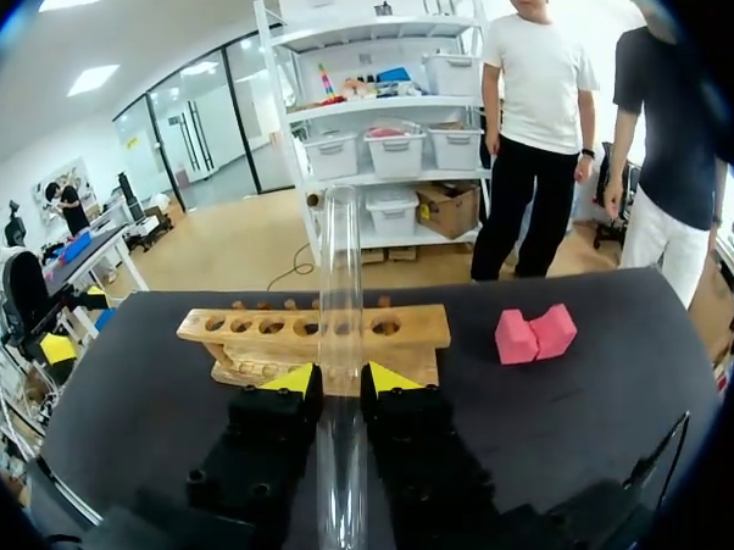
Query: Depth reading at the surface at (x=398, y=218)?
Result: 148 cm
Query: How far does the camera sit from the surface at (x=385, y=282)?
Result: 152 cm
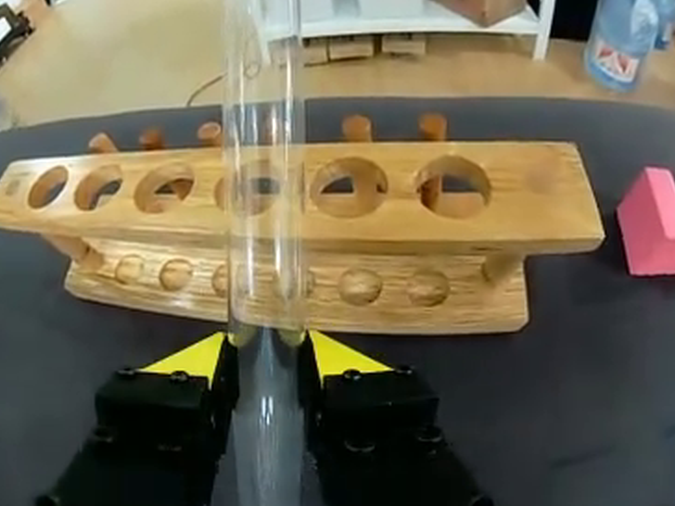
Query: Depth reading at the surface at (x=143, y=278)?
Result: 18 cm
Query: How far does the camera sit from the surface at (x=267, y=451)?
Result: 10 cm
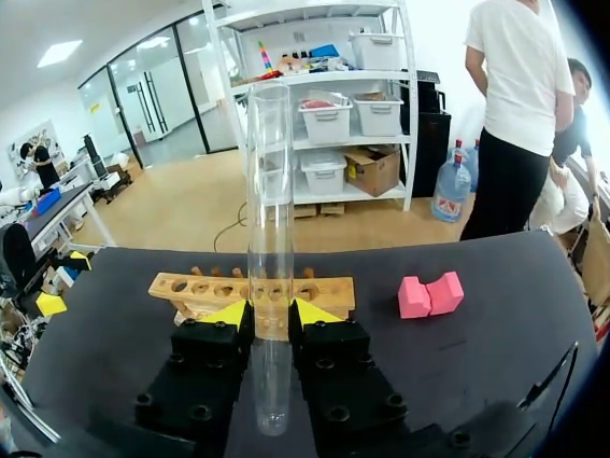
Query: Depth reading at the surface at (x=190, y=253)?
Result: 39 cm
Query: How far does the camera sit from the surface at (x=165, y=61)?
Result: 223 cm
